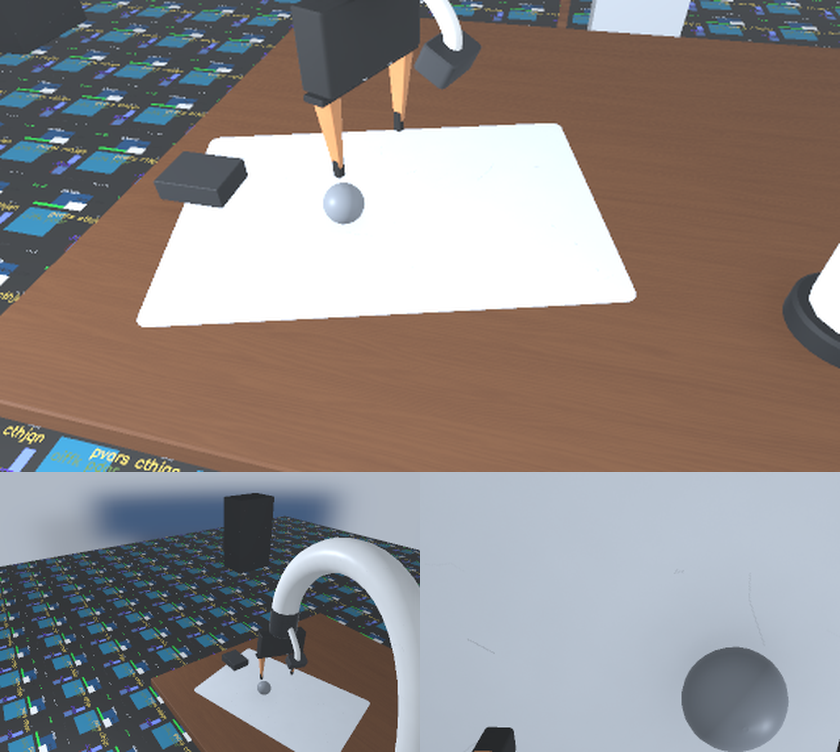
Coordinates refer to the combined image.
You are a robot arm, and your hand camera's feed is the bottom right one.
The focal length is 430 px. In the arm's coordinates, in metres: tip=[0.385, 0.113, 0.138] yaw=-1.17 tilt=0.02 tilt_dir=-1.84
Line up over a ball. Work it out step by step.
Ball: pixel (734, 699)
Spot straight below the gripper: (660, 636)
Gap right in the image ≈ 0.023 m
Gap up in the image ≈ -0.008 m
Image right, in the arm's axes = (cos(yaw), sin(yaw)) = (cos(-1.17), sin(-1.17)) = (0.390, -0.921)
Image up, in the arm's axes = (-sin(yaw), cos(yaw)) = (0.921, 0.390)
Move = gap right * image right + gap up * image up = 0.023 * (0.390, -0.921) + (-0.008) * (0.921, 0.390) = (0.002, -0.024) m
Target = tip + move = (0.385, 0.113) + (0.002, -0.024) = (0.387, 0.089) m
Length of the move = sqrt(0.002^2 + (-0.024)^2) = 0.024 m
Lined up before moving (within 0.02 m)? 0.024 >= 0.02, so no
